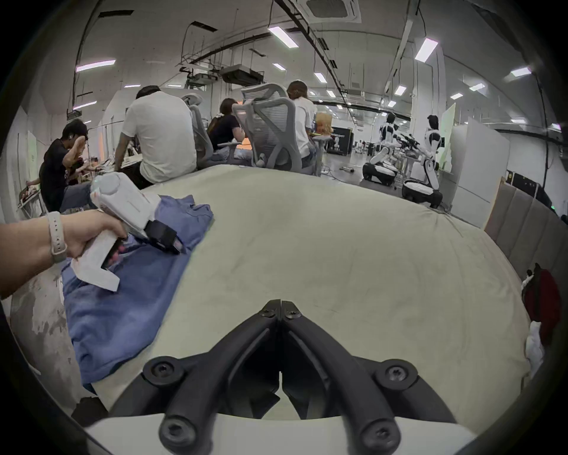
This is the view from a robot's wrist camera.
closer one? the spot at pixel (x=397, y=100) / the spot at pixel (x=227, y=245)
the spot at pixel (x=227, y=245)
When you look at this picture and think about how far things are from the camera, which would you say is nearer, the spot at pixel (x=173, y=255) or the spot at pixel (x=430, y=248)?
the spot at pixel (x=173, y=255)
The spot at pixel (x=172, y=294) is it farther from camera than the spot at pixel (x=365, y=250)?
no
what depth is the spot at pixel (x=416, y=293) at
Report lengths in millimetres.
~253 mm
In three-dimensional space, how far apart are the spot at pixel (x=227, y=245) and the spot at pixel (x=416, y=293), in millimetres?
~415 mm
